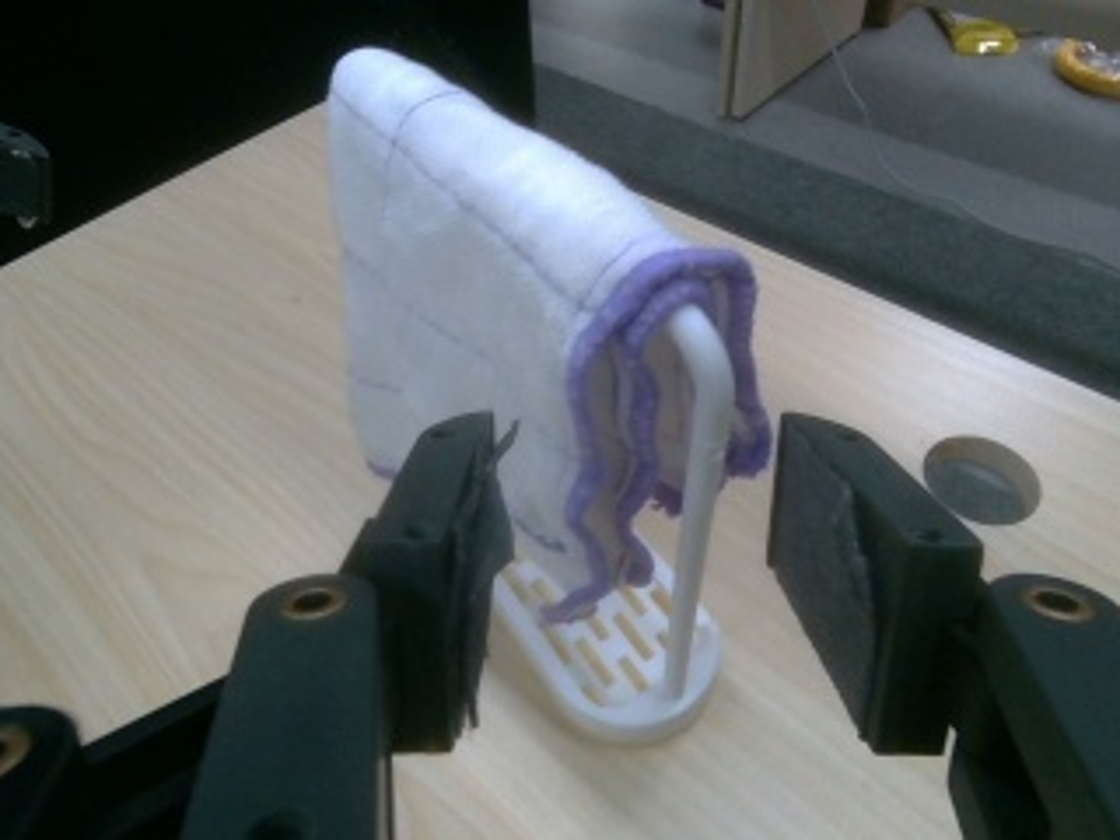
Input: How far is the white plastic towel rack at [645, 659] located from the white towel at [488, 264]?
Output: Approximately 6.9 inches
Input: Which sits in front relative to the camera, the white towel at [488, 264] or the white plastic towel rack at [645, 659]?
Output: The white towel
